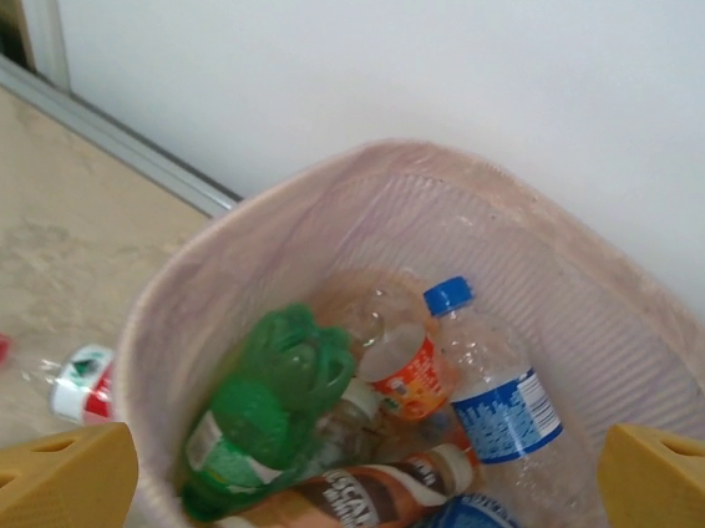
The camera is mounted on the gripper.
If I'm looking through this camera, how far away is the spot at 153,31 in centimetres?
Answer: 59.3cm.
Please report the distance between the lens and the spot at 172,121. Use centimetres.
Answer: 67.1cm.
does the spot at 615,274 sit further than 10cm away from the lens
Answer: Yes.
